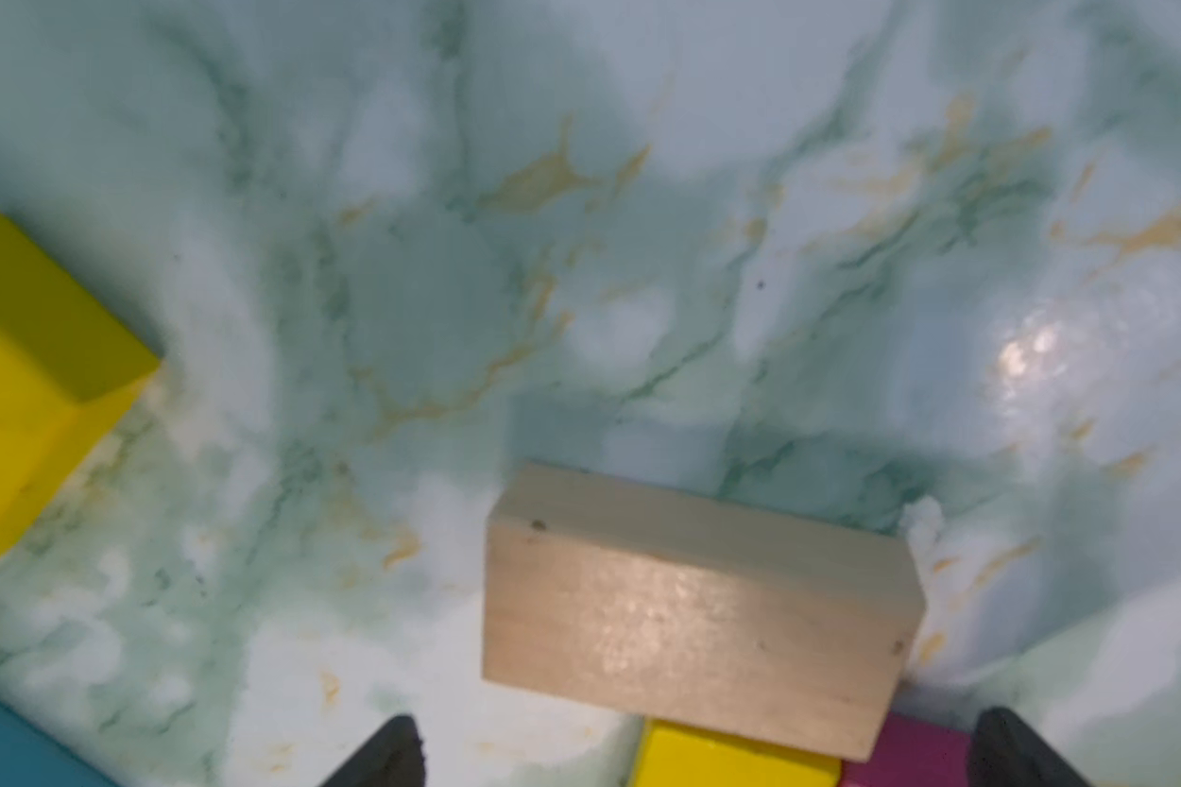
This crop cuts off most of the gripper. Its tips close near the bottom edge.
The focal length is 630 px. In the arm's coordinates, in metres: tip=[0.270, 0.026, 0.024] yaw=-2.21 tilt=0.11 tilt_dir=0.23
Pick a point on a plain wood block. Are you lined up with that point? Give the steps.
Plain wood block: pixel (702, 610)
Going straight down, the gripper lands at: (684, 739)
Offset right in the picture ≈ 0.002 m
Offset up in the picture ≈ 0.024 m
Picture right, in the arm's axes = (cos(yaw), sin(yaw)) = (cos(-2.21), sin(-2.21)) = (-0.597, -0.803)
Picture up, in the arm's axes = (-sin(yaw), cos(yaw)) = (0.803, -0.597)
Move = offset right * picture right + offset up * picture up = 0.002 * (-0.597, -0.803) + 0.024 * (0.803, -0.597) = (0.018, -0.016) m
Target = tip + move = (0.270, 0.026) + (0.018, -0.016) = (0.288, 0.010) m
Length of the move = sqrt(0.018^2 + (-0.016)^2) = 0.024 m
Lined up (within 0.02 m)? 0.024 >= 0.02, so no
